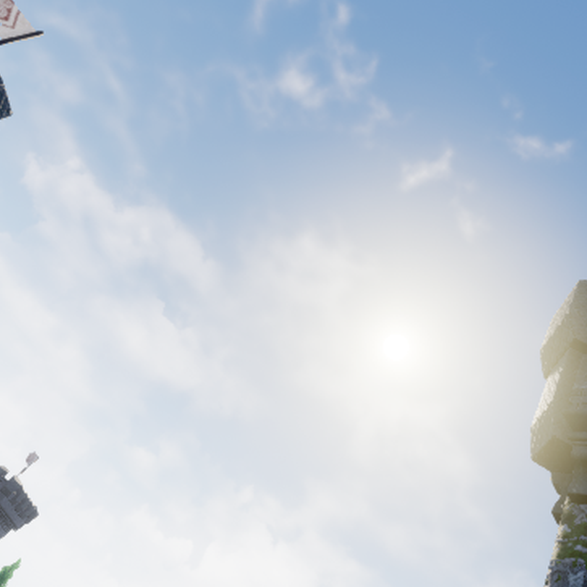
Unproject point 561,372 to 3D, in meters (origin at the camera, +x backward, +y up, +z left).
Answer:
(-8.84, -1.40, -4.87)

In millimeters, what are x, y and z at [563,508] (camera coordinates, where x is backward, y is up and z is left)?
(-7710, -3273, -4192)

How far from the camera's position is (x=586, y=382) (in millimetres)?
8551

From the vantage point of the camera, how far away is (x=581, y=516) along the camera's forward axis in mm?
7288

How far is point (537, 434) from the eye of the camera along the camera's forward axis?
341 inches

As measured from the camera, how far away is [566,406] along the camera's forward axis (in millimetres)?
8364

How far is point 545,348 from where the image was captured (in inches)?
403

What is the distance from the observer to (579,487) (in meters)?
7.43

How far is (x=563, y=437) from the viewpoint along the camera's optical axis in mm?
7986

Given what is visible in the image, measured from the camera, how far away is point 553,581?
22.7 feet

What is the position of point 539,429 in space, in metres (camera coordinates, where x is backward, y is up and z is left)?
(-8.66, -2.33, -4.31)

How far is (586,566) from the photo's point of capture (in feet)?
22.0
